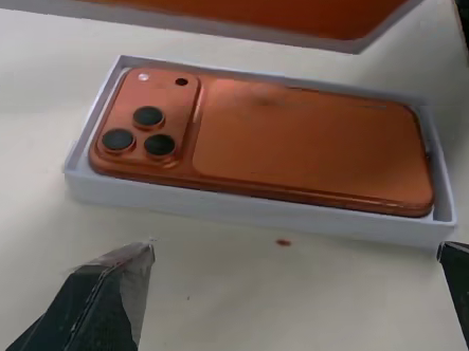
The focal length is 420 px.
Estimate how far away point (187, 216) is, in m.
0.208
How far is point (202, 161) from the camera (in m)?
0.196
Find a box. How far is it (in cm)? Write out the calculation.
Location: (426, 232)
Edge pixels: (84, 125), (447, 176)
Size in pixels = √((447 - 84)² + (176 - 125)²) = 367 px
Real size ≈ 18.6 cm
Distance = focal length × real size / size in pixels = 420 × 18.6 / 367 = 21.3 cm
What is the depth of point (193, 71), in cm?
23.6
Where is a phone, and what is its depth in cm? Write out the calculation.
Location: (202, 131)
Edge pixels: (102, 117), (426, 161)
Size in pixels = √((426 - 102)² + (161 - 117)²) = 327 px
Real size ≈ 16.3 cm
Distance = focal length × real size / size in pixels = 420 × 16.3 / 327 = 20.9 cm
